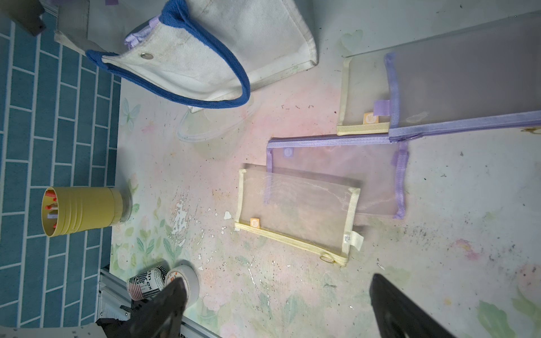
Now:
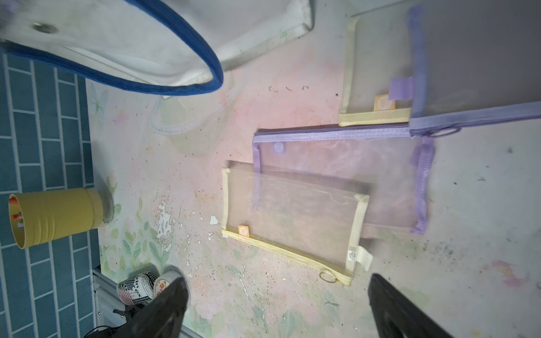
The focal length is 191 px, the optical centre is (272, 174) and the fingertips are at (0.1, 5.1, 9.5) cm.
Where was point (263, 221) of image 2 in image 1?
[273, 213]
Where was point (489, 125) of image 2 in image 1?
[445, 135]
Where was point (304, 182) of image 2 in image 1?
[309, 179]
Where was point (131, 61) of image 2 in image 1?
[180, 80]
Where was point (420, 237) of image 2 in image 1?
[401, 222]
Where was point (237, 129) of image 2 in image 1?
[253, 137]
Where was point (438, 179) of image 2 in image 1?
[412, 176]
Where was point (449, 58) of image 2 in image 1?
[415, 87]
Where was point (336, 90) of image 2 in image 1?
[334, 109]
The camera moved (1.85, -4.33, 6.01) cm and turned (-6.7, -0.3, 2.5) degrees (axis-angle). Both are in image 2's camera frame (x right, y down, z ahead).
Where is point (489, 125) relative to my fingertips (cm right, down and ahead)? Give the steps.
In image 1: (445, 135)
Lens distortion: small
Without the rotation = (445, 135) rotated by (6.7, 0.3, -2.5) degrees = (450, 103)
Disparity in x = 450 - 489 = -39 px
Pixels from centre = 450 - 272 = 178 px
Depth = (focal length * move right - pixels from centre * move ahead) / disparity = (191 * 1.85 - 178 * 6.01) / (-39) = (353.35 - 1069.78) / (-39) = -716.43 / (-39) = 18.4 cm
Right of the camera ~ 20.9 cm
Down from the camera ~ -4.5 cm
Offset = (right, down, depth) - fingertips = (20.9, -4.5, 18.4) - (0.1, 5.1, 9.5) = (20.8, -9.6, 8.9) cm
Between the fingers? no
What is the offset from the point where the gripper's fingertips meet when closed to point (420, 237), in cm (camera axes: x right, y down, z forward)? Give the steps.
In image 1: (401, 222)
Lens distortion: small
Without the rotation = (401, 222) rotated by (6.7, 0.3, -2.5) degrees = (401, 193)
Disparity in y = 193 - 237 = -44 px
Pixels from centre = 193 - 174 = 19 px
Depth = (focal length * move down - pixels from centre * move ahead) / disparity = (191 * (-4.33) - 19 * 6.01) / (-44) = (-827.03 - 114.19) / (-44) = -941.22 / (-44) = 21.4 cm
Right of the camera ~ 16.6 cm
Down from the camera ~ 6.5 cm
Offset = (right, down, depth) - fingertips = (16.6, 6.5, 21.4) - (0.1, 5.1, 9.5) = (16.5, 1.4, 11.9) cm
Between the fingers? no
